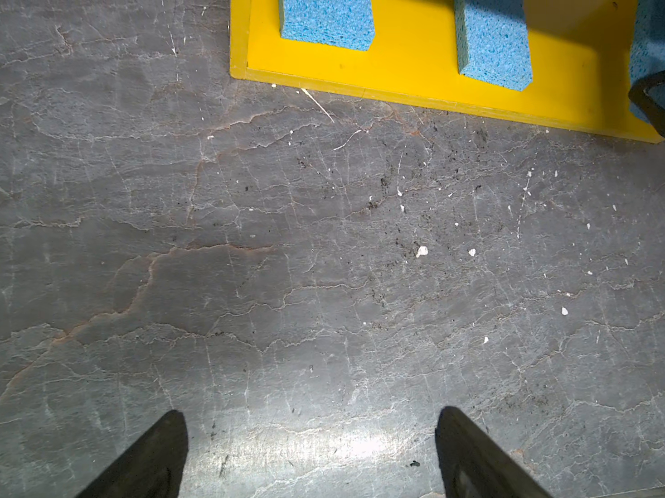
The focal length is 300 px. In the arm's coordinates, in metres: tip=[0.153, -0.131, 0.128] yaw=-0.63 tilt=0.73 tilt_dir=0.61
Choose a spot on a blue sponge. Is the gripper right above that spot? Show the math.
Blue sponge: at (318, 21)
Going straight down, the gripper lands at: (265, 377)
Gap right in the picture ~ 0.031 m
Gap up in the picture ~ 0.249 m
Picture right, in the arm's axes = (cos(yaw), sin(yaw)) = (cos(-0.63), sin(-0.63)) = (0.808, -0.589)
Picture up, in the arm's axes = (-sin(yaw), cos(yaw)) = (0.589, 0.808)
Move = gap right * picture right + gap up * picture up = 0.031 * (0.808, -0.589) + 0.249 * (0.589, 0.808) = (0.172, 0.183) m
Target = tip + move = (0.153, -0.131) + (0.172, 0.183) = (0.325, 0.052) m
Distance to move = sqrt(0.172**2 + 0.183**2) = 0.251 m
Lined up (within 0.02 m)? 0.251 >= 0.02, so no
